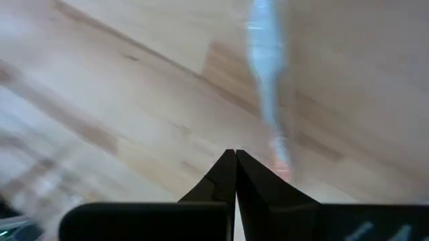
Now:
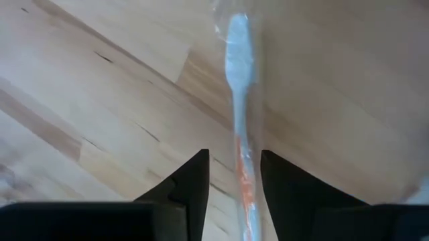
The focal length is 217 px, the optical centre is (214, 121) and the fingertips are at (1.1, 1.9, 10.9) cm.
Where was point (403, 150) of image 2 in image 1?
out of view
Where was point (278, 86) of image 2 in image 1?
[310, 70]
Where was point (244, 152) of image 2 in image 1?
[275, 140]
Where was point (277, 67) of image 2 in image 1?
[307, 50]
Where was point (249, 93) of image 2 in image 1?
[279, 79]
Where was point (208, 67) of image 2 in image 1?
[232, 56]
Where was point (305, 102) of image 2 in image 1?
[342, 85]
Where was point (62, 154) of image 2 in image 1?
[102, 150]
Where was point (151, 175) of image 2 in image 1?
[186, 166]
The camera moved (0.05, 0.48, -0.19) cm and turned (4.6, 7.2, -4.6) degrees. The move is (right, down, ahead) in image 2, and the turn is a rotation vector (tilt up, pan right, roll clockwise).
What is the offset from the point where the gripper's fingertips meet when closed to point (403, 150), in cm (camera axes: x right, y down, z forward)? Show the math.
Same point in image 1: out of view, so can't triangulate
Estimated depth ≈ 9.9 cm
Right of the camera = (x - centre x) * depth / focal length = (403 - 214) * 9.9 / 217 = 8.6 cm
Down from the camera = (y - centre y) * depth / focal length = (150 - 121) * 9.9 / 217 = 1.3 cm
From the fingertips = (right, down, depth) - fingertips = (8.6, 1.3, 9.9) - (1.1, 1.9, 10.9) = (7.5, -0.6, -1.0) cm
Would closing now pinch that exact spot? no
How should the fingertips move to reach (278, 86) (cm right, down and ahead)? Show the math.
Same point in image 1: (310, 70)
Lens distortion: small
With the camera's turn undone = (310, 70) rotated by (-4.6, -7.2, 4.6) degrees = (281, 96)
Disparity in y = 96 - 86 = 10 px
Pixels from centre = 96 - 121 = -25 px
Depth = (focal length * move down - pixels from centre * move ahead) / disparity = (217 * 0.48 - (-25) * (-0.19)) / 10 = (104.16 - 4.75) / 10 = 99.41 / 10 = 9.9 cm
Right of the camera = (x - centre x) * depth / focal length = (278 - 214) * 9.9 / 217 = 2.9 cm
Down from the camera = (y - centre y) * depth / focal length = (86 - 121) * 9.9 / 217 = -1.6 cm
From the fingertips = (right, down, depth) - fingertips = (2.9, -1.6, 9.9) - (1.1, 1.9, 10.9) = (1.8, -3.5, -1.0) cm
Would closing now pinch that exact spot? no
